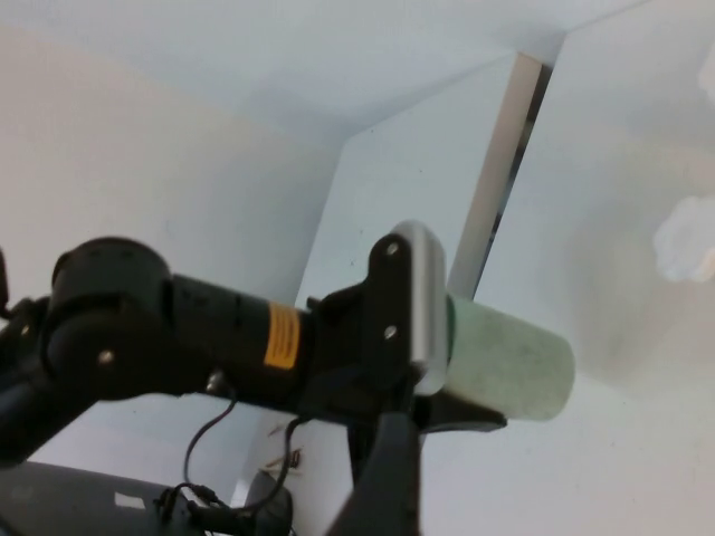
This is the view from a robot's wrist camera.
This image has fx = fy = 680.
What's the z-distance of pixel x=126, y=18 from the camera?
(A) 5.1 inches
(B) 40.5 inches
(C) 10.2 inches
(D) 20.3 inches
B
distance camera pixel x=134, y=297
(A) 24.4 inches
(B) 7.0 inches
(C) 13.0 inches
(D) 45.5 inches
C
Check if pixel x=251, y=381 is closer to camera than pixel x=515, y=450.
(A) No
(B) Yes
B
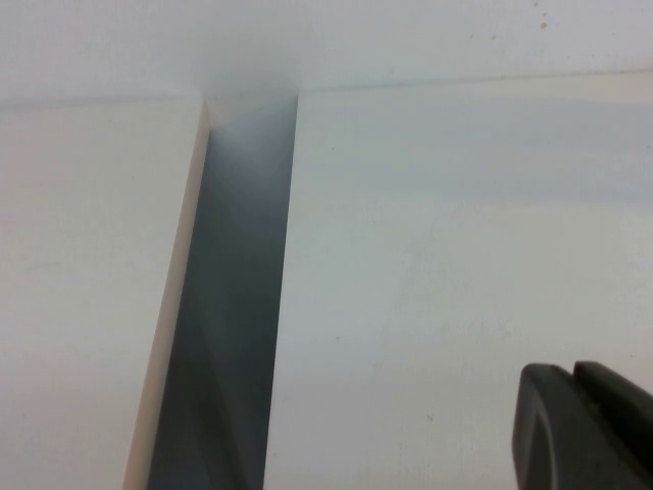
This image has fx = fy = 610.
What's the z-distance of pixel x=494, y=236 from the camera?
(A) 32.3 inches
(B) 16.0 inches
B
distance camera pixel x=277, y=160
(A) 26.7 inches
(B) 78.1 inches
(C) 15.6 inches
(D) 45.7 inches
A
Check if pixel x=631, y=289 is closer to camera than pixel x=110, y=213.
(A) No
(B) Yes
B
